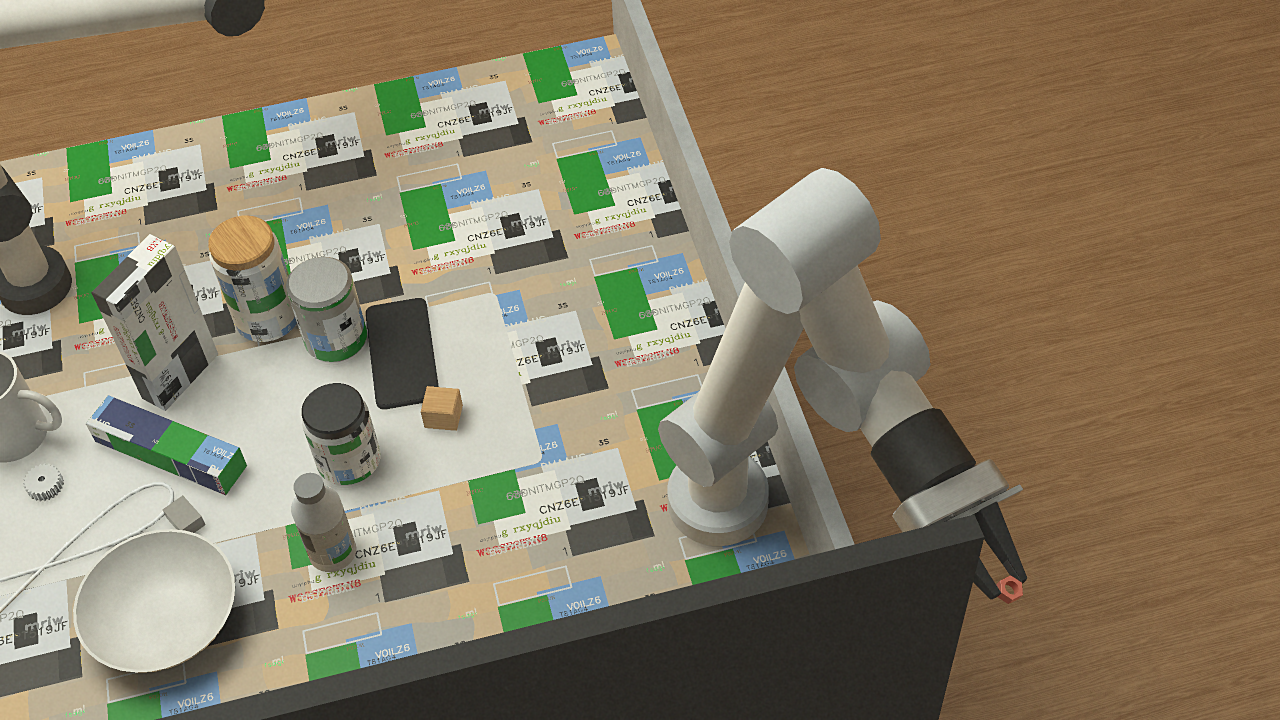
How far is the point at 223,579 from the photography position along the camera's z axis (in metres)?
1.73

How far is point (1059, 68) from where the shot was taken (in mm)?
3162

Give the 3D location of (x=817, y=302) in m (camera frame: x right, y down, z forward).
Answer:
(0.144, -0.047, 1.354)

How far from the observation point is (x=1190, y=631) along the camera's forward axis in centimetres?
245.0

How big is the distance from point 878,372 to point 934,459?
0.299ft

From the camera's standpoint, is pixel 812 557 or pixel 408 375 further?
pixel 408 375

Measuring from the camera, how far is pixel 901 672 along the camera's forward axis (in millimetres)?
1366

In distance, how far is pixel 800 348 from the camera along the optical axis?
2.79 m

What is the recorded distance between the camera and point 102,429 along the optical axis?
184.2 cm

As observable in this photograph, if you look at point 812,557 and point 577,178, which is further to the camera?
point 577,178

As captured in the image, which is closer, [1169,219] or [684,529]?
[684,529]

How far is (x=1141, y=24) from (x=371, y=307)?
6.214ft

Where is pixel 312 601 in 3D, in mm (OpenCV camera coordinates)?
(-344, 254, 1747)

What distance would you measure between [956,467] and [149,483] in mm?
916

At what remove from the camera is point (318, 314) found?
1.86 metres

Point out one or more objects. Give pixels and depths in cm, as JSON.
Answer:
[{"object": "block", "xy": [183, 515], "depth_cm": 179.4}, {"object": "mug", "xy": [21, 414], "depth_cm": 183.0}]

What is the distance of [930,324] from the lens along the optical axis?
2.81 metres

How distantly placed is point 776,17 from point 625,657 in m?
2.26
